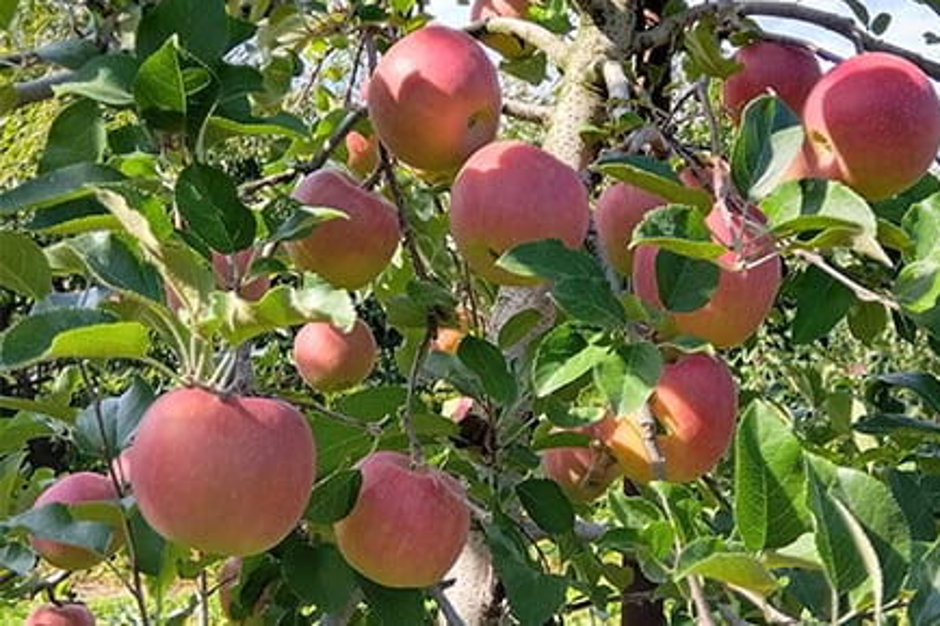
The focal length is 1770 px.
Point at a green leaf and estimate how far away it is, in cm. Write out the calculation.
Pixel: (767, 479)
Edge pixels: (761, 401), (774, 546)
Apparent span = sqrt((774 - 761)^2 + (546 - 401)^2) = 146 px
Real span: about 7.0 cm
Distance from the camera = focal length * real span / apparent span = 1770 * 7.0 / 146 = 84.9 cm
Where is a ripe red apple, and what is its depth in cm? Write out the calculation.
Pixel: (222, 471)
Edge pixels: (131, 458), (312, 481)
Apparent span = sqrt((312 - 131)^2 + (481 - 458)^2) = 182 px
Real span: about 9.4 cm
Distance from the camera = focal length * real span / apparent span = 1770 * 9.4 / 182 = 91.4 cm
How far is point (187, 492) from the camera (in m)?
0.907
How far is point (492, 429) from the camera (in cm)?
112.0
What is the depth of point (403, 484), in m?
1.033
